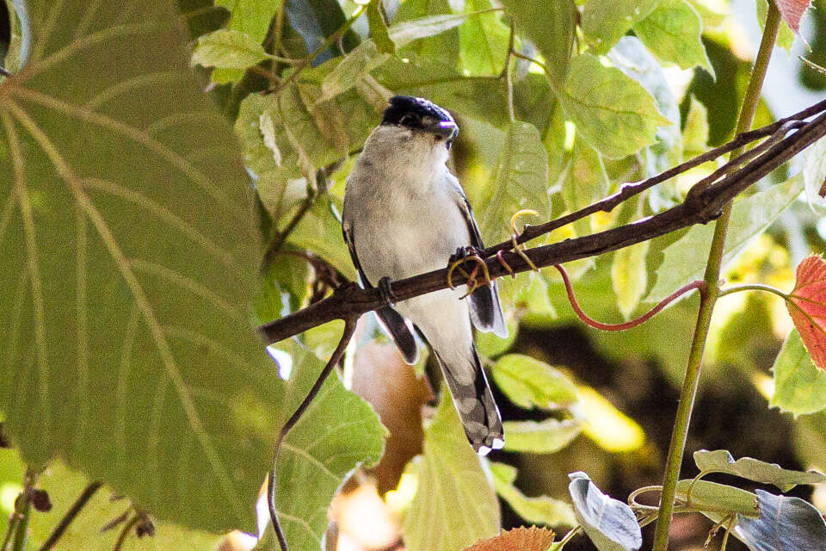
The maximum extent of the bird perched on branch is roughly 15.0 cm.
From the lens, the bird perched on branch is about 51.1 cm away.
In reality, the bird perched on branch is 5.2 cm wide.
